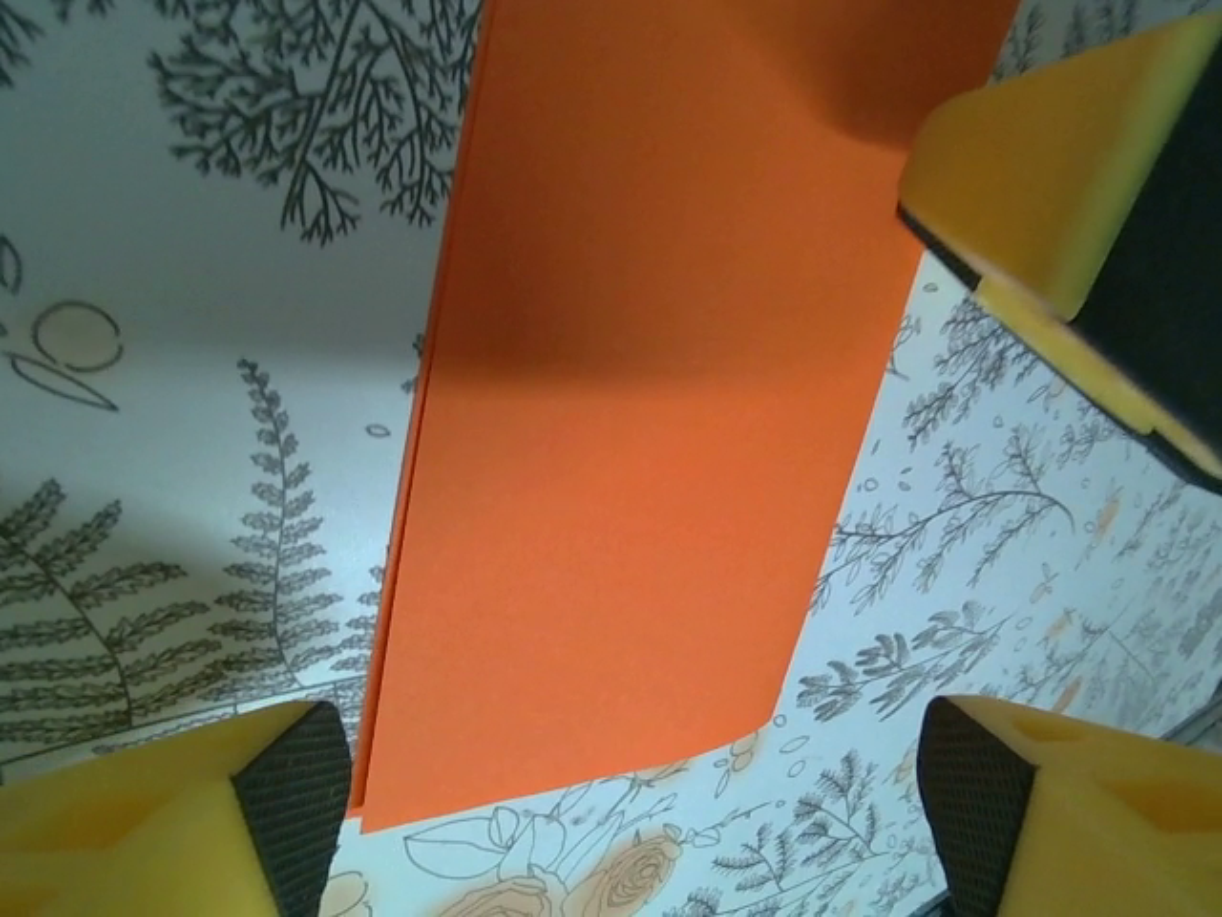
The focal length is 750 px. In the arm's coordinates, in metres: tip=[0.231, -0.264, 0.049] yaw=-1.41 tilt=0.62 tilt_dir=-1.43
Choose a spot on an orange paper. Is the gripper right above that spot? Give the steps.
Orange paper: at (680, 258)
Where the gripper would land: (503, 599)
Gap right in the image ≈ 0.034 m
Gap up in the image ≈ 0.049 m
Image right, in the arm's axes = (cos(yaw), sin(yaw)) = (cos(-1.41), sin(-1.41)) = (0.160, -0.987)
Image up, in the arm's axes = (-sin(yaw), cos(yaw)) = (0.987, 0.160)
Move = gap right × image right + gap up × image up = 0.034 × (0.160, -0.987) + 0.049 × (0.987, 0.160) = (0.054, -0.026) m
Target = tip + move = (0.231, -0.264) + (0.054, -0.026) = (0.285, -0.290) m
Length of the move = √(0.054² + (-0.026)²) = 0.060 m
Lined up (within 0.02 m)? 0.060 ≥ 0.02, so no
